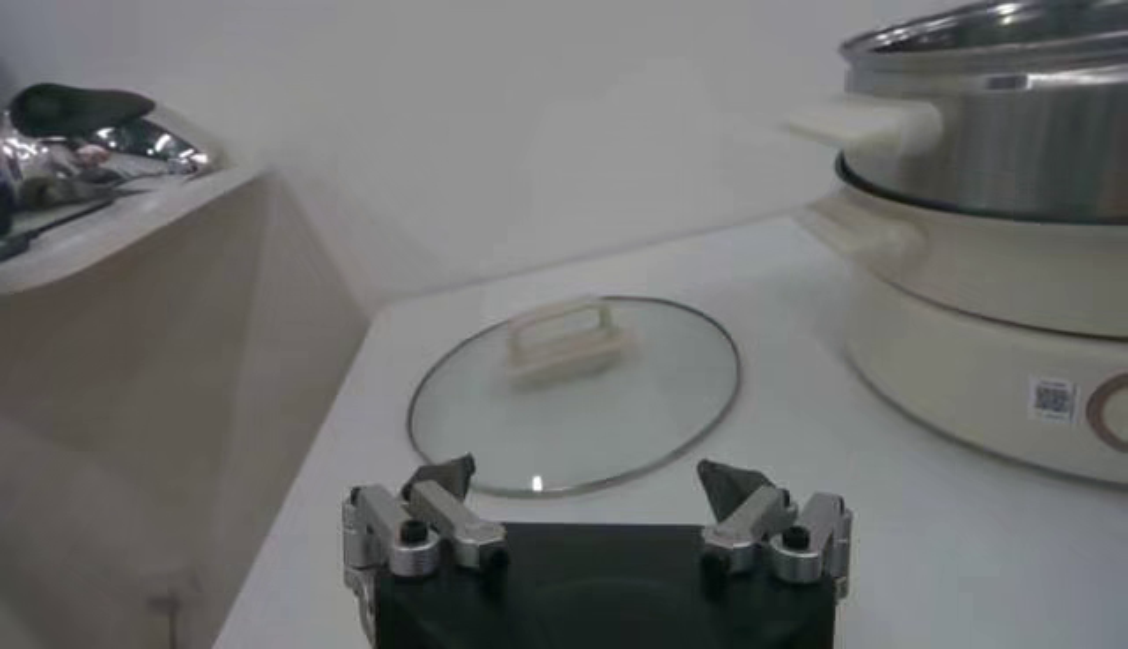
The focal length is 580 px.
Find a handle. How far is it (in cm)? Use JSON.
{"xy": [859, 122], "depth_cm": 28.8}
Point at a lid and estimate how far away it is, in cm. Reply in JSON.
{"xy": [577, 392], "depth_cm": 47.3}
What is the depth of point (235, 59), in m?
0.603
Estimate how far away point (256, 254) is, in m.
0.700
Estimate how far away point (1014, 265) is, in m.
0.271
